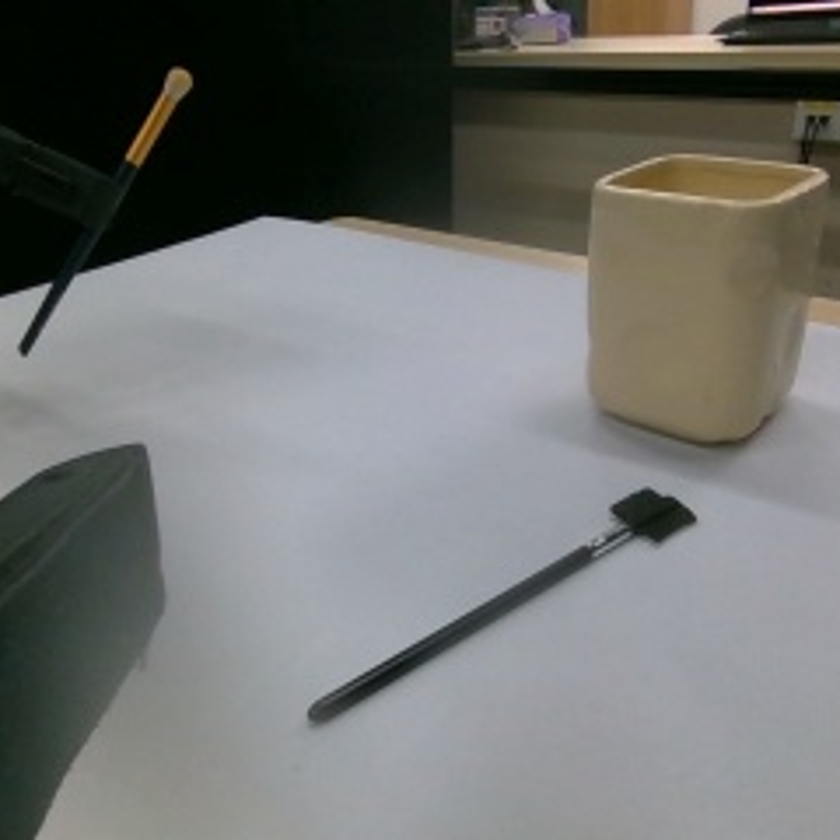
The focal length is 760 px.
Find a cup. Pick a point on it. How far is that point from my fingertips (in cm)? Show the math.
Where the fingertips would meet: at (517, 462), depth: about 11.2 cm
Cup: at (708, 222), depth: about 29.1 cm
Ahead = object depth - fingertip depth = 29.1 - 11.2 = 17.9 cm
Right of the fingertips: about 8.8 cm
Down from the fingertips: about -8.2 cm
Distance = sqrt(ahead^2 + right^2 + down^2) = sqrt(17.9^2 + 8.8^2 + (-8.2)^2) = 21.6 cm
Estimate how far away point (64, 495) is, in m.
0.074
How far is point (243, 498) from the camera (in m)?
0.326
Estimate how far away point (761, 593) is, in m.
0.259
